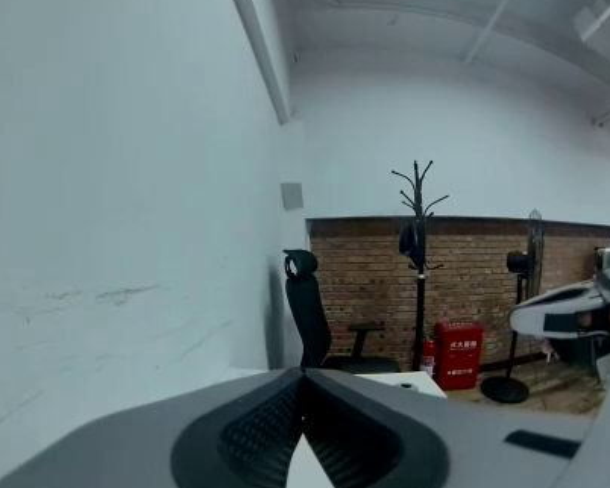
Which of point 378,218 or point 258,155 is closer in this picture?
point 258,155

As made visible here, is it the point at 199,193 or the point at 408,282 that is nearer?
the point at 199,193

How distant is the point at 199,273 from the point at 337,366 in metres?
1.137

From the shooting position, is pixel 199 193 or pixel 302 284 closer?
pixel 199 193

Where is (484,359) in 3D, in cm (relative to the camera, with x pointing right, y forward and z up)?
(177.1, 175.7, -111.8)

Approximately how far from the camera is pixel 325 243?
6.516ft

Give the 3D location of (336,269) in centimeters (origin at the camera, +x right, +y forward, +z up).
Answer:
(26.9, 195.9, -21.6)

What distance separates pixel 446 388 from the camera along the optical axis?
156.1 centimetres

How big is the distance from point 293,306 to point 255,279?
0.224m

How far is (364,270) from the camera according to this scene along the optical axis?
6.350 ft

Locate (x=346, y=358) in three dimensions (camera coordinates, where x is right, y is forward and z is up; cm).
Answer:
(28.1, 141.6, -76.5)

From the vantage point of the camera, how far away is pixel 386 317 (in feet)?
6.189

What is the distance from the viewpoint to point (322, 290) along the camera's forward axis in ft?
6.417

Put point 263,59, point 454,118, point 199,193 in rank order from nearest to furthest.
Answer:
1. point 199,193
2. point 263,59
3. point 454,118

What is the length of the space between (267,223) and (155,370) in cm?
100.2

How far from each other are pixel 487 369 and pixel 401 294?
1268 mm

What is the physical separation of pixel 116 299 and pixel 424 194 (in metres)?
2.032

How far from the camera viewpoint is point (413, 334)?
1.850 meters

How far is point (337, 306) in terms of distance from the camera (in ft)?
6.342

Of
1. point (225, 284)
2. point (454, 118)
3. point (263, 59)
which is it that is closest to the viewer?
point (225, 284)

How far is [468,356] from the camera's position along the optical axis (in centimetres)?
154.9

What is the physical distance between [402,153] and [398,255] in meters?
0.877

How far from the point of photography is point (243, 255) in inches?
34.28
